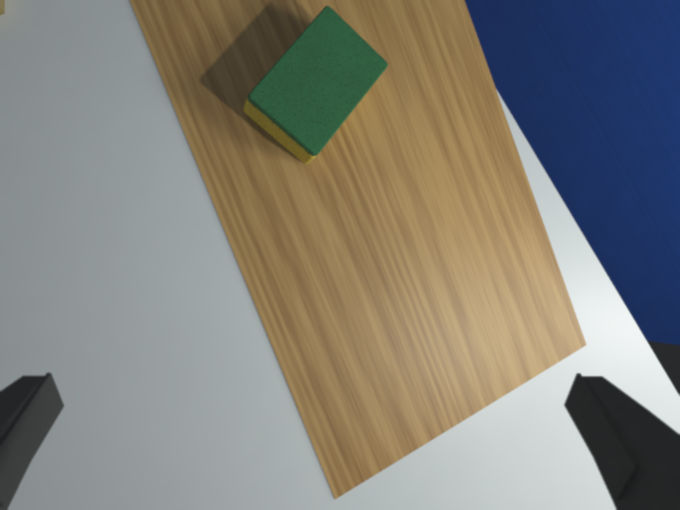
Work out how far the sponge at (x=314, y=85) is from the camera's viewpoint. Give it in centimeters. About 33.9 centimeters from the camera.
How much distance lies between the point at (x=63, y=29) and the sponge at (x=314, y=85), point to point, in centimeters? Looks like 17.2 centimeters.
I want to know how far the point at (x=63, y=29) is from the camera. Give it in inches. It's about 12.4 inches away.
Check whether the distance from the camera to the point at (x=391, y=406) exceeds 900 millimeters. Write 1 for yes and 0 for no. 0
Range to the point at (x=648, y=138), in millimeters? It's about 720 millimeters away.
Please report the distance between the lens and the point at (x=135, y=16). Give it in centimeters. Around 33.1 centimeters.
